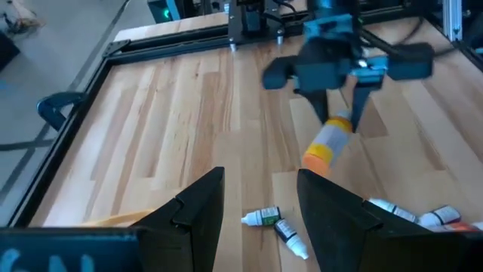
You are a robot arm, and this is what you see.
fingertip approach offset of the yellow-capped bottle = 0.16m
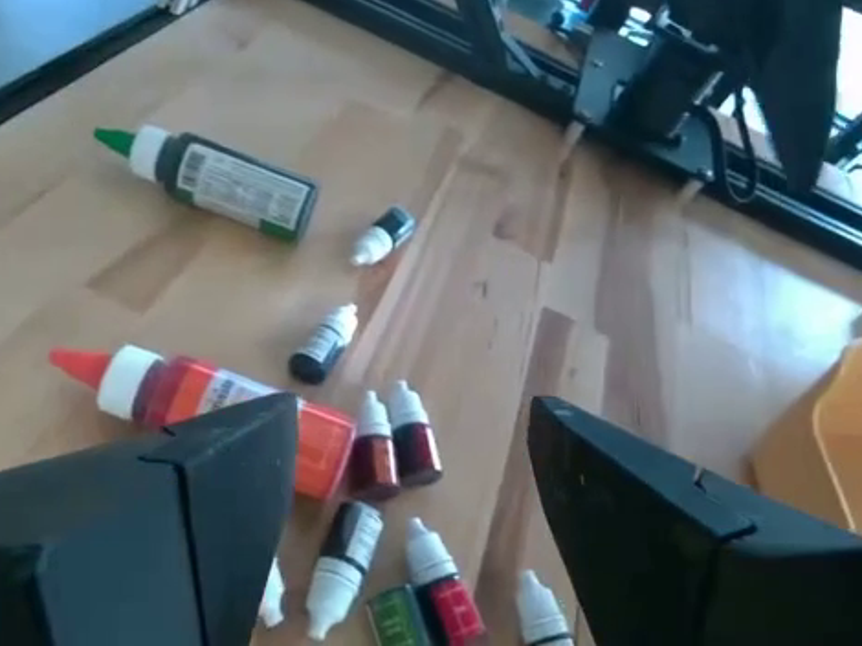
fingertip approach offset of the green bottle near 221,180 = 0.21m
